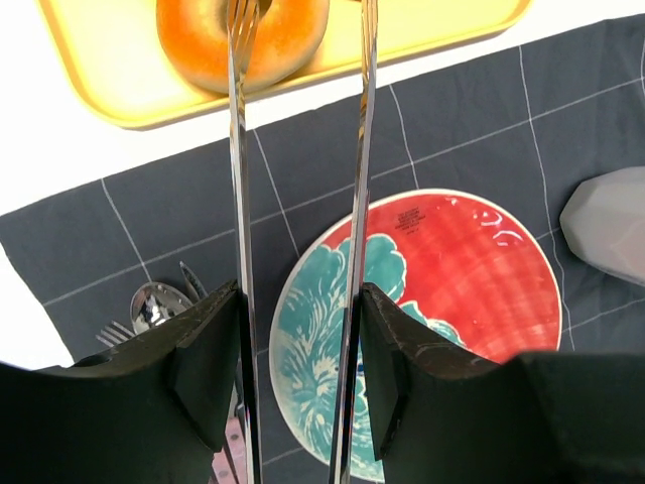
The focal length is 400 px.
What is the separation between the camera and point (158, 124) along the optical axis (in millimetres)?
246

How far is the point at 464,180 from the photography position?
287mm

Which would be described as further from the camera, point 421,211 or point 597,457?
point 421,211

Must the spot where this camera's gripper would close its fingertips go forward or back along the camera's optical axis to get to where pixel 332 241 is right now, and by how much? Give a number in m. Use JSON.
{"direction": "forward", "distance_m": 0.105}

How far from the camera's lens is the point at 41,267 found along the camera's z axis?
245 millimetres

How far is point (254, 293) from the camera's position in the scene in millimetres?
275

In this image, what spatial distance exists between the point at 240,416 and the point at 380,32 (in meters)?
0.283

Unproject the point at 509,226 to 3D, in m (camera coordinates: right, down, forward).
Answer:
(0.136, -0.014, 0.274)

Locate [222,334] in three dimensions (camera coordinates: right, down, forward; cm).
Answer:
(-2.7, 2.6, 11.7)

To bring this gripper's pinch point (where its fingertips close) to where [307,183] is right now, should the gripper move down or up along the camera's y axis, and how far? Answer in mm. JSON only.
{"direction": "up", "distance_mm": 59}

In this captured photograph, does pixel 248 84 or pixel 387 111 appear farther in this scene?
pixel 387 111

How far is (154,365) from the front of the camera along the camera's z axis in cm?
7.2

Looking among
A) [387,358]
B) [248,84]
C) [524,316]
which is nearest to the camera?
[387,358]

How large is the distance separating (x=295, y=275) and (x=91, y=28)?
190 millimetres

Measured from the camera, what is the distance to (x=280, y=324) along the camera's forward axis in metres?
0.258

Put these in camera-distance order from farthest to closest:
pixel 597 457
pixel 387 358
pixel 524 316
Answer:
pixel 524 316 > pixel 387 358 > pixel 597 457

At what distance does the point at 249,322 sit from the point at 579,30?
1.024 ft

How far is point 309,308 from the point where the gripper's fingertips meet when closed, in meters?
0.120

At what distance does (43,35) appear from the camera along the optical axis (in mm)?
227

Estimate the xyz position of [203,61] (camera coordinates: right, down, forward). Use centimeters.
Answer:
(-6.0, -10.0, 21.2)

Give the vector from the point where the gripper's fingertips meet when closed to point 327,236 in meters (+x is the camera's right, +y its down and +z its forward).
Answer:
(0.013, -0.023, 0.101)

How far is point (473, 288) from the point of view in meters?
0.294

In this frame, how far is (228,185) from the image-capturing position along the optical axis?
0.846 feet

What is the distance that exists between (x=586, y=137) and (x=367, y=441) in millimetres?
283

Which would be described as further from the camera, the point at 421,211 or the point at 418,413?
the point at 421,211

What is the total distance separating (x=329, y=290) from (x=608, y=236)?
0.191 m

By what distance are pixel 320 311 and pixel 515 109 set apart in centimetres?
20.2
